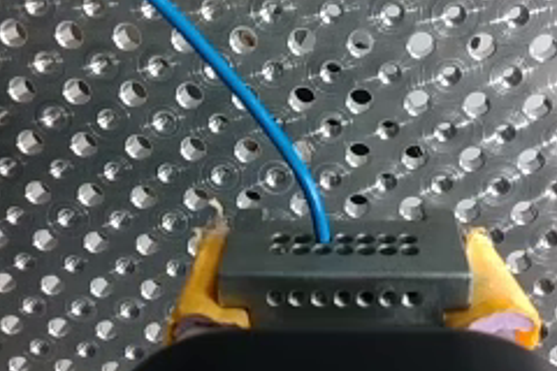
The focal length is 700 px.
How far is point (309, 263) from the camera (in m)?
0.114
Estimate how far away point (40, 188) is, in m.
0.267
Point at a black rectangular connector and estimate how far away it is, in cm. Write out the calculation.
Location: (386, 277)
Endpoints: (221, 268), (467, 268)
Size in the image = 467 - 221 = 246 px
Real size ~ 4.1 cm
Distance from the camera = focal length * real size / size in the image = 700 * 4.1 / 246 = 11.7 cm
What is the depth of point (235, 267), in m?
0.116
